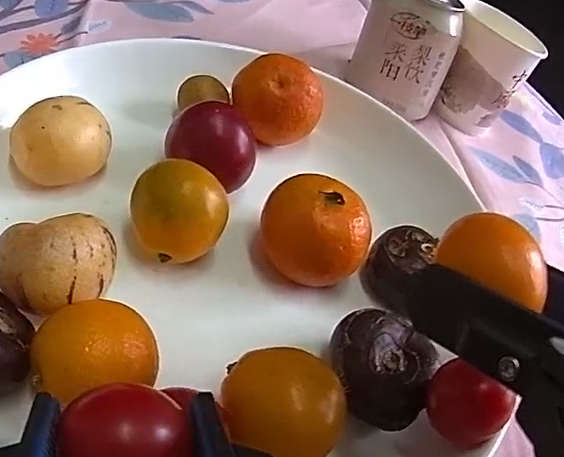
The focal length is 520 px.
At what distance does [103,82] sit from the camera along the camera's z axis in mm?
248

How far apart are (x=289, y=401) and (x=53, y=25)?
296 millimetres

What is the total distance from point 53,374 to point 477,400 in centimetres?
12.7

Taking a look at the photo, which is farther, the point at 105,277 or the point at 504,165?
the point at 504,165

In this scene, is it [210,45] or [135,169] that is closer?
[135,169]

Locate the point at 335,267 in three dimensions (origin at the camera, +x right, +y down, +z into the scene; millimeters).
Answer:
(21, 14, 198)

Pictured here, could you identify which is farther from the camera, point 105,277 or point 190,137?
point 190,137

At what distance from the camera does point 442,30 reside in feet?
1.001

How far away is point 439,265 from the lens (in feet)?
0.429

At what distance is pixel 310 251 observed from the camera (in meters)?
0.194

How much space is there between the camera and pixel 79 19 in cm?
32.0

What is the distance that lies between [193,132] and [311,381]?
11.7 cm

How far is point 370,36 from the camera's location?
32.9 cm

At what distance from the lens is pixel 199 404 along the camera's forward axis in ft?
0.362

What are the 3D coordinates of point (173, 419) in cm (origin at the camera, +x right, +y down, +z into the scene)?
(-2.2, 4.0, 10.4)

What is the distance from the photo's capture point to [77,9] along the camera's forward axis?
0.331m

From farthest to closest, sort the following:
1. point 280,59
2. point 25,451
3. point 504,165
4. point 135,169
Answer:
point 504,165 → point 280,59 → point 135,169 → point 25,451

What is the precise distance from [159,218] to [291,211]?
49 mm

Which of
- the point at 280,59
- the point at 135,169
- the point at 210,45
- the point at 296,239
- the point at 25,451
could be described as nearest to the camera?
the point at 25,451

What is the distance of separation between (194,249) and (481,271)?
102 millimetres

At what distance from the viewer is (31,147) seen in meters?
0.190

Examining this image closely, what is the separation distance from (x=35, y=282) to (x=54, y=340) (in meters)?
0.021

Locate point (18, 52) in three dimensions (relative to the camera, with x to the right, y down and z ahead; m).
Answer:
(-0.157, -0.116, 0.285)
